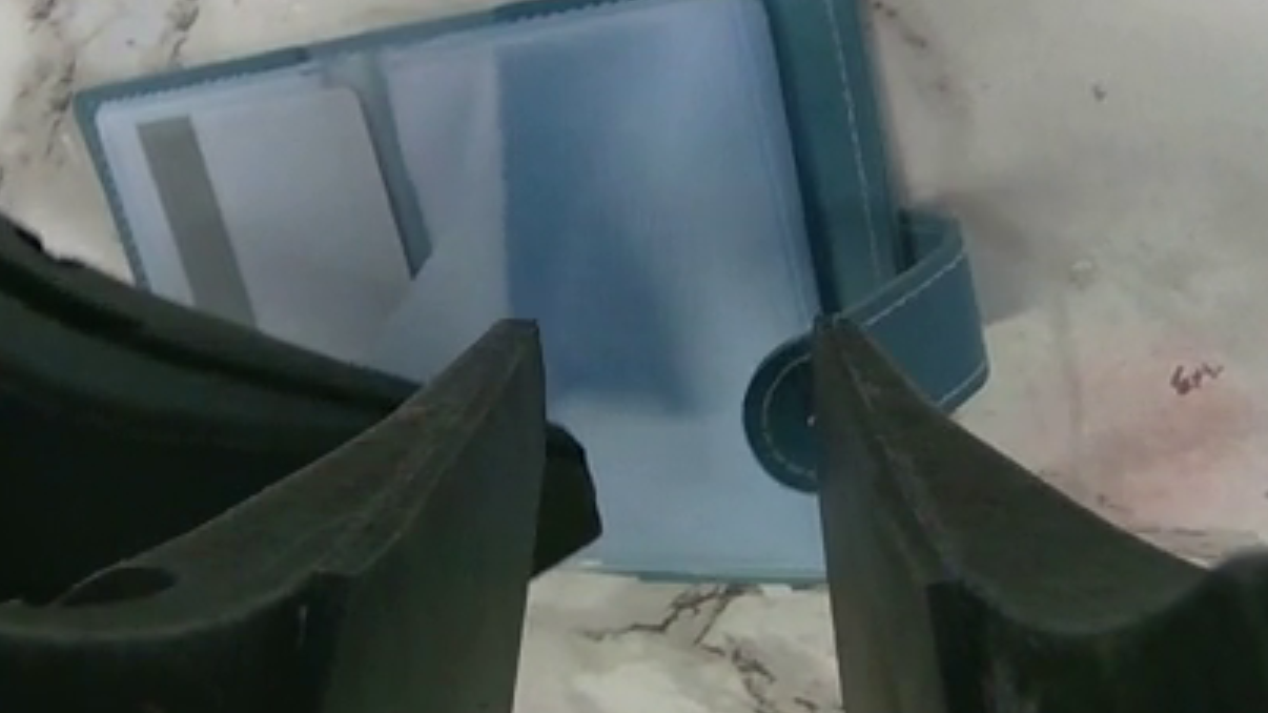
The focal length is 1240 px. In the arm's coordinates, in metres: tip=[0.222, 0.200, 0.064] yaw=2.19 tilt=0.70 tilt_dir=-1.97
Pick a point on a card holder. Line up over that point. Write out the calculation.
Card holder: at (641, 165)
Going straight down, the gripper lands at: (801, 239)
Offset right in the picture ≈ -0.025 m
Offset up in the picture ≈ 0.009 m
Picture right, in the arm's axes = (cos(yaw), sin(yaw)) = (cos(2.19), sin(2.19)) = (-0.580, 0.814)
Picture up, in the arm's axes = (-sin(yaw), cos(yaw)) = (-0.814, -0.580)
Move = offset right · picture right + offset up · picture up = -0.025 · (-0.580, 0.814) + 0.009 · (-0.814, -0.580) = (0.007, -0.026) m
New position = tip + move = (0.222, 0.200) + (0.007, -0.026) = (0.229, 0.174) m
Distance to move = √(0.007² + (-0.026)²) = 0.027 m
Lined up before moving (within 0.02 m)? 0.027 ≥ 0.02, so no
